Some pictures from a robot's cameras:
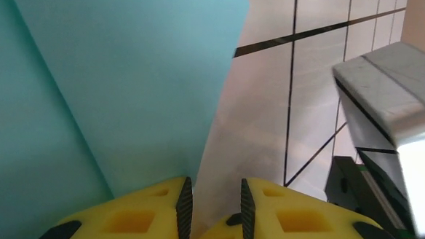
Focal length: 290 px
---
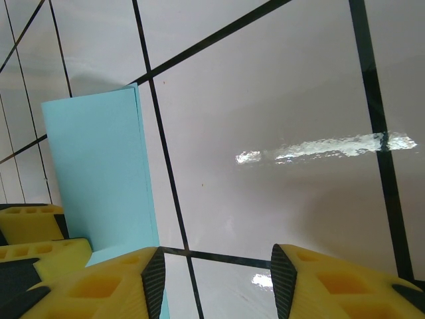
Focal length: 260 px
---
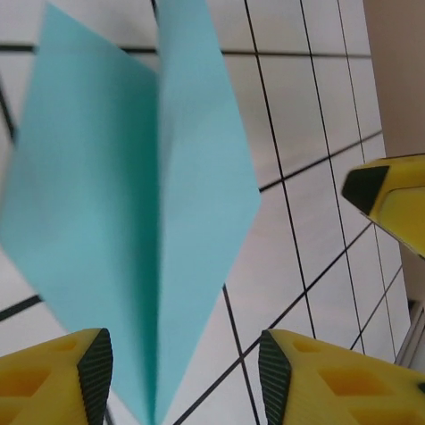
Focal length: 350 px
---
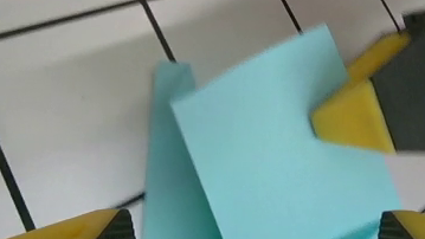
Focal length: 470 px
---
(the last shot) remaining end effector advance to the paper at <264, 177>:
0.10 m.
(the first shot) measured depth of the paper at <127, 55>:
0.08 m.
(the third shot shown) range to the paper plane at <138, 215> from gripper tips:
0.10 m.
